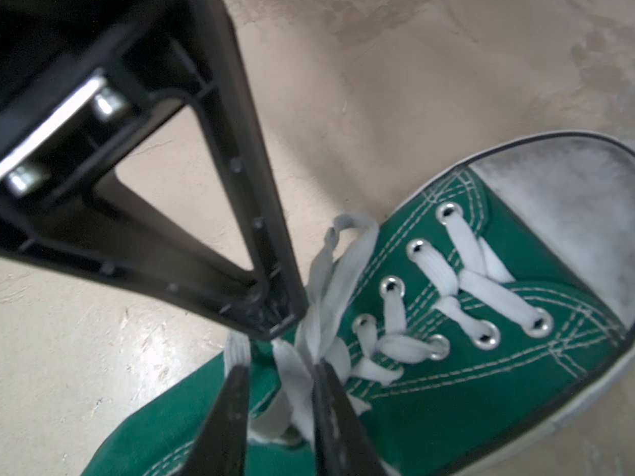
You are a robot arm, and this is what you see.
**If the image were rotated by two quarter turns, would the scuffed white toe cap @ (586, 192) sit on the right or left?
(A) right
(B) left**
B

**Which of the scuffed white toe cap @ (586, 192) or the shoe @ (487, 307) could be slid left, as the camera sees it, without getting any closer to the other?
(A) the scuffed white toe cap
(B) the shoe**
B

